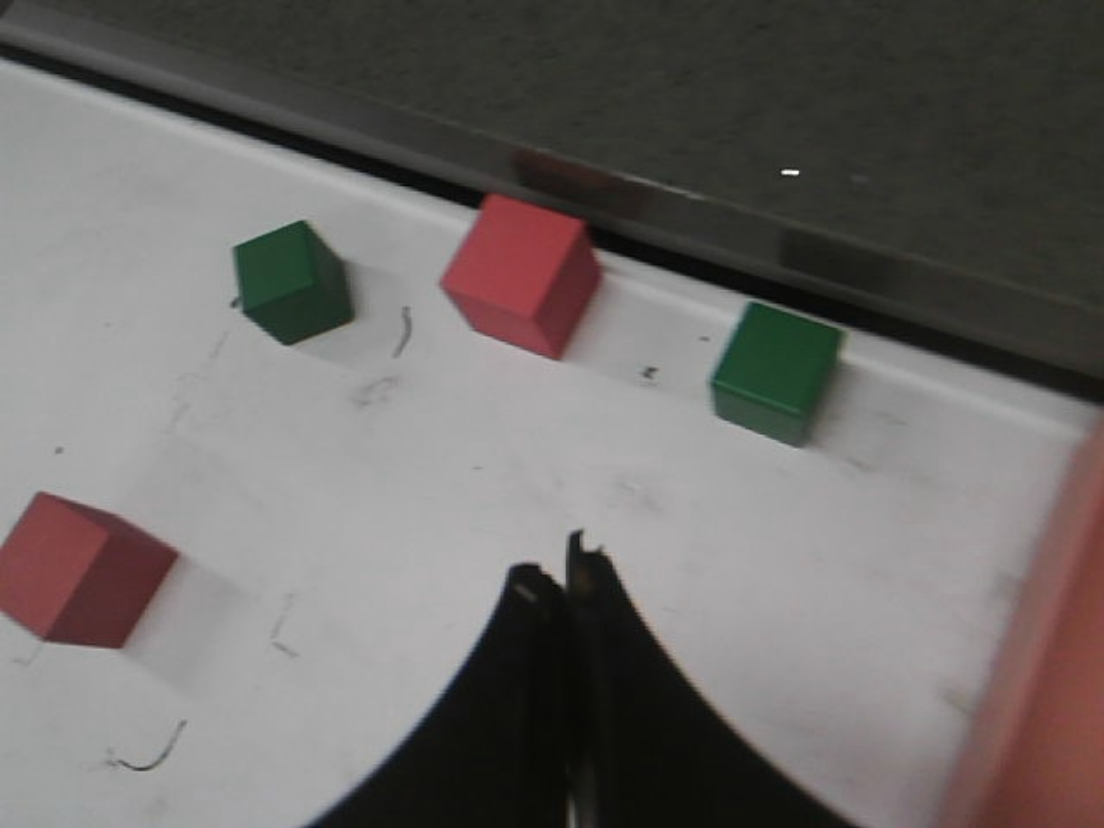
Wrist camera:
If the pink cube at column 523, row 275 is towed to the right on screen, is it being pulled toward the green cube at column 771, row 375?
yes

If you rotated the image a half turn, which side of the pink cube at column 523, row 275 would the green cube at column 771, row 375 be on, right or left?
left

